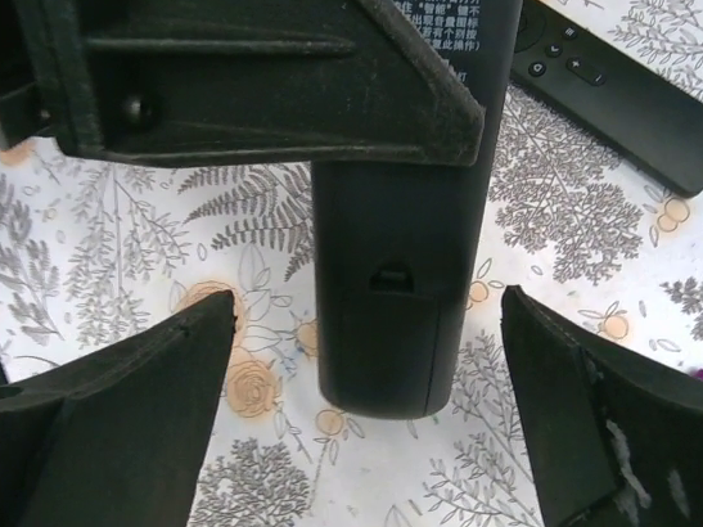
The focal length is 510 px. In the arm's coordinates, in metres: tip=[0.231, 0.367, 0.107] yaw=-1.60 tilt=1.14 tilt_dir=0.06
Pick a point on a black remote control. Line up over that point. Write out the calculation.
Black remote control: pixel (672, 136)
Going straight down, the gripper lands at: (367, 303)
Error right in the picture ≈ 0.121 m
Error up in the picture ≈ 0.080 m
Picture right, in the arm's axes = (cos(yaw), sin(yaw)) = (cos(-1.60), sin(-1.60)) = (-0.029, -1.000)
Picture up, in the arm's axes = (-sin(yaw), cos(yaw)) = (1.000, -0.029)
Move = error right · picture right + error up · picture up = 0.121 · (-0.029, -1.000) + 0.080 · (1.000, -0.029) = (0.076, -0.123) m
Target = tip + move = (0.231, 0.367) + (0.076, -0.123) = (0.307, 0.244) m
Distance to move = √(0.076² + (-0.123)²) = 0.145 m
Lined up before moving (within 0.02 m)? 0.145 ≥ 0.02, so no
